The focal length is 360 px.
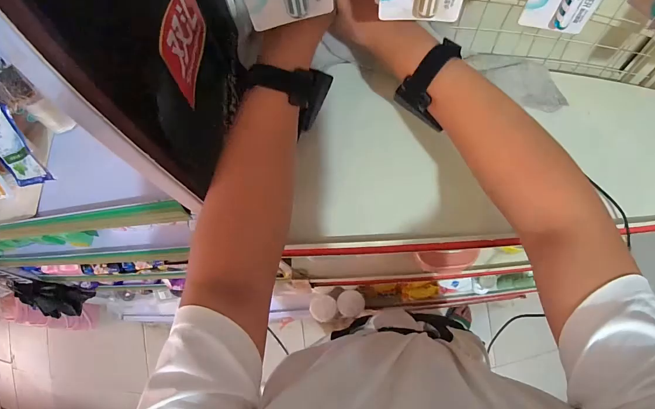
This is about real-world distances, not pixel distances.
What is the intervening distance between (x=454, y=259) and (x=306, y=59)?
0.476 meters

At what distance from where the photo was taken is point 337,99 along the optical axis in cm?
50.2

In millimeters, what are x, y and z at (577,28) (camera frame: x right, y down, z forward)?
(221, -166, 240)

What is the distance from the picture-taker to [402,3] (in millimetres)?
247

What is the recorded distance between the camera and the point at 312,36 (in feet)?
1.056

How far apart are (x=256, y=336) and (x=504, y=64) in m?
0.520

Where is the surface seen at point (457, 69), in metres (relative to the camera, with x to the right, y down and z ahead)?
(0.114, -0.123, 0.292)

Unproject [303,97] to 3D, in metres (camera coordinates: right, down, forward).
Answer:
(-0.026, -0.106, 0.348)

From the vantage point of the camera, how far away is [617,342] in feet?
0.562

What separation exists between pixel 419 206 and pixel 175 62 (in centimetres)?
32.3

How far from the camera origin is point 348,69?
20.38 inches

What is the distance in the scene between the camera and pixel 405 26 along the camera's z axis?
31.4cm

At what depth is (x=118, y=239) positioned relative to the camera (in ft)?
2.075

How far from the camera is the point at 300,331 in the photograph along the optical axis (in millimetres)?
1490

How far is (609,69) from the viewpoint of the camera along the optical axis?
1.775 feet
